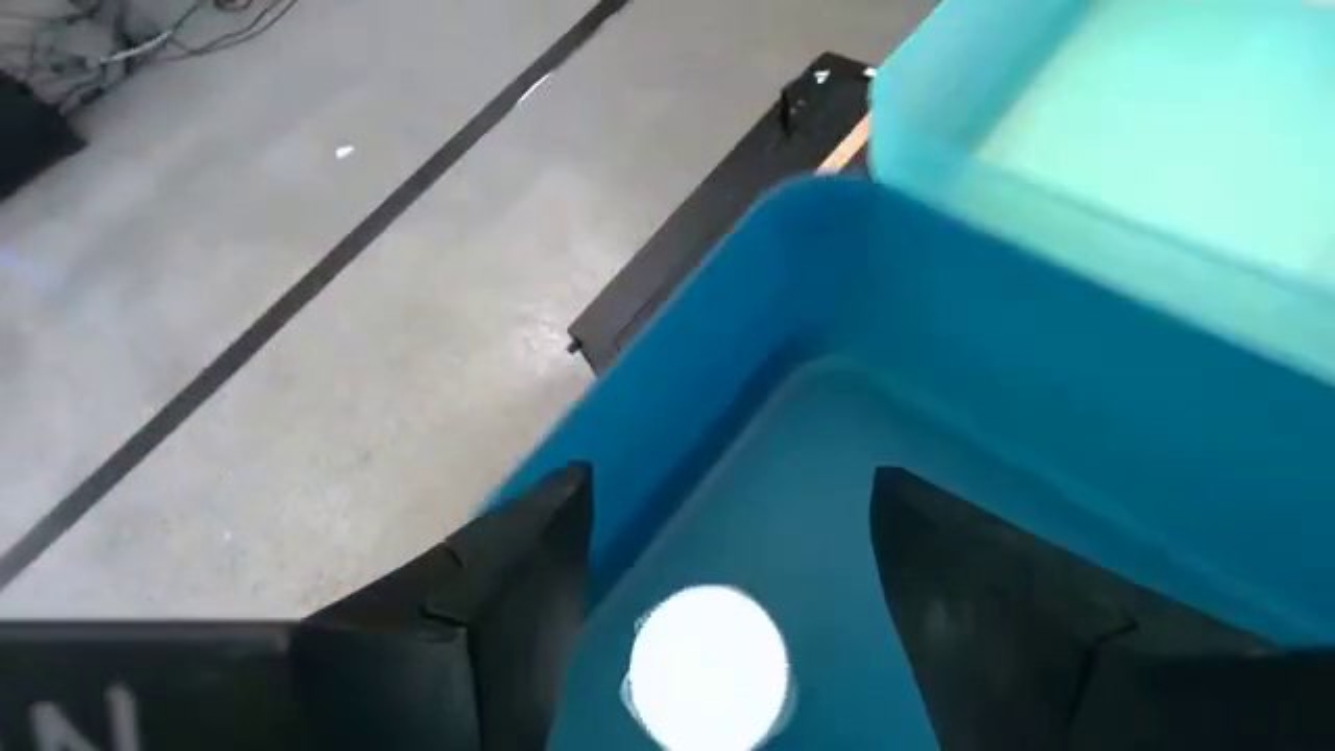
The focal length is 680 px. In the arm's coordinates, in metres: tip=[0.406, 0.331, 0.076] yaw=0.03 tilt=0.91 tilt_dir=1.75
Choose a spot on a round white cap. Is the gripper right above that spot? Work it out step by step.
Round white cap: pixel (710, 666)
Spot straight below the gripper: (770, 604)
Error right in the image ≈ -0.007 m
Error up in the image ≈ -0.024 m
Image right, in the arm's axes = (cos(yaw), sin(yaw)) = (cos(0.03), sin(0.03)) = (1.000, 0.030)
Image up, in the arm's axes = (-sin(yaw), cos(yaw)) = (-0.030, 1.000)
Move = error right * image right + error up * image up = -0.007 * (1.000, 0.030) + (-0.024) * (-0.030, 1.000) = (-0.006, -0.024) m
Goal = tip + move = (0.406, 0.331) + (-0.006, -0.024) = (0.400, 0.307) m
Length of the move = sqrt((-0.006)^2 + (-0.024)^2) = 0.025 m
Lined up (within 0.02 m)? 0.025 >= 0.02, so no
